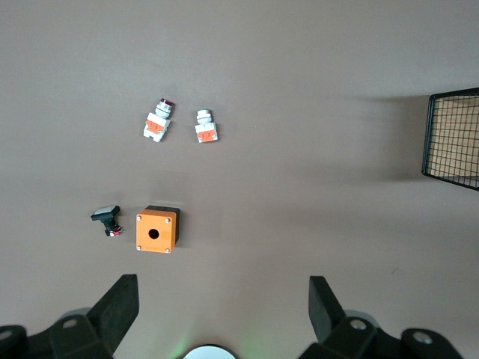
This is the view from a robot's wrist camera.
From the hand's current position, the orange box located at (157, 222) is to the left.
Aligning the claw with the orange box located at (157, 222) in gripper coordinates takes 6.2 in left and 2.1 in down.
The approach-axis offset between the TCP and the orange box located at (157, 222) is 16.0 in.
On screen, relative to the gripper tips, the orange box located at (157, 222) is higher.
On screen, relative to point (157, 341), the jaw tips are higher.
